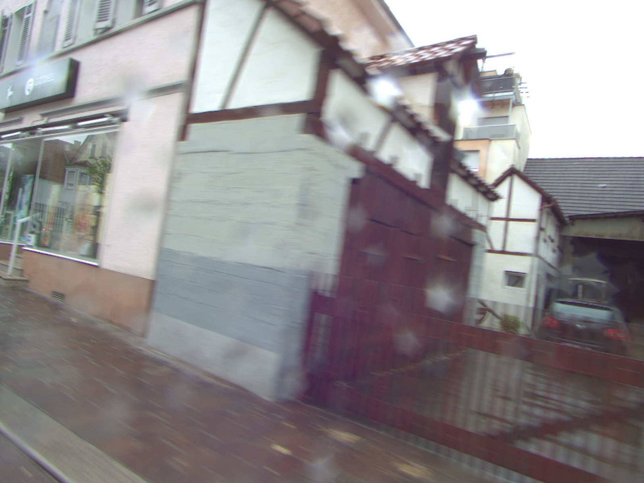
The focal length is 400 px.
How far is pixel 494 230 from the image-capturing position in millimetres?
14628

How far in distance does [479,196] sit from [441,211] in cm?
207

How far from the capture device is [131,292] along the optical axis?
5807 millimetres

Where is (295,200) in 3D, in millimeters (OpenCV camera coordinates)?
(-264, -406, 4107)

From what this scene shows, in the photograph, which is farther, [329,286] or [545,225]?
[545,225]

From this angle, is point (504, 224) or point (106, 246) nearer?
point (106, 246)

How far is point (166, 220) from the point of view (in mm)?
5715

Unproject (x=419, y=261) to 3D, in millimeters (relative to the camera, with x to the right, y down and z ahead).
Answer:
(1607, 323, 6454)

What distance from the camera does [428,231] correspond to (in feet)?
21.8

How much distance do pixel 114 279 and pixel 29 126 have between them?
5014 millimetres

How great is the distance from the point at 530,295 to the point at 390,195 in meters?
10.6

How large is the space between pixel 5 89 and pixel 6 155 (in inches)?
81.1

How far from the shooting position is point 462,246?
26.7 ft

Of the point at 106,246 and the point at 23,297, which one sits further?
the point at 23,297

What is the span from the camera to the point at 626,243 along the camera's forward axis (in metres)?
18.8

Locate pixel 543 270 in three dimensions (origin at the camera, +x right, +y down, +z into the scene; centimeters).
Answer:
(849, 106, 1484)

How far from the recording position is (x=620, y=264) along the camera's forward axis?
18.6 metres

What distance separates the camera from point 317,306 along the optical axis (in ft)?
13.5

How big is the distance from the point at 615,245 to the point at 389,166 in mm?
19220

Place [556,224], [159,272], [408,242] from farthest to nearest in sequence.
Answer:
[556,224]
[408,242]
[159,272]

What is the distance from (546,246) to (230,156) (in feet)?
46.7

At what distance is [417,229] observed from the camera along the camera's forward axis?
20.8 ft

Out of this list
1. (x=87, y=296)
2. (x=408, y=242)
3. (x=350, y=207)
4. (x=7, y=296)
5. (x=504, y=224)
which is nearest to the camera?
(x=350, y=207)
